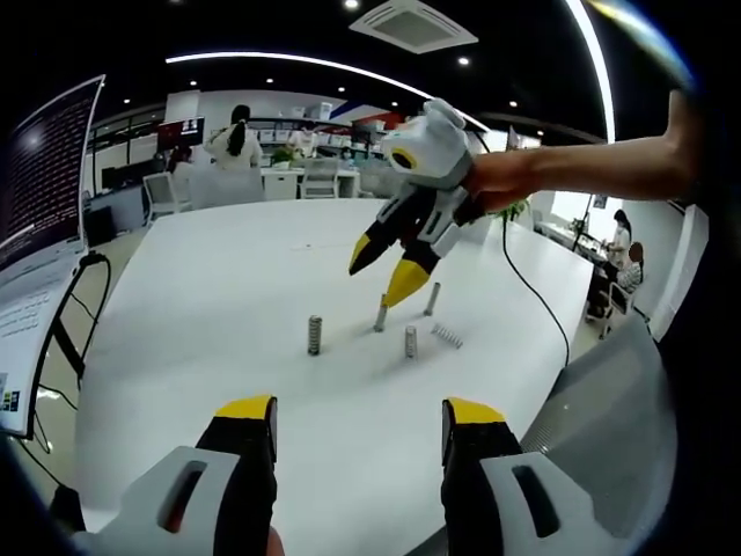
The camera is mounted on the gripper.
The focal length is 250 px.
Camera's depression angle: 27°
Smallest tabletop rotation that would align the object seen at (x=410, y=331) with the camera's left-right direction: 85°
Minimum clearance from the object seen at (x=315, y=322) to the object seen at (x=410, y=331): 4.5 inches
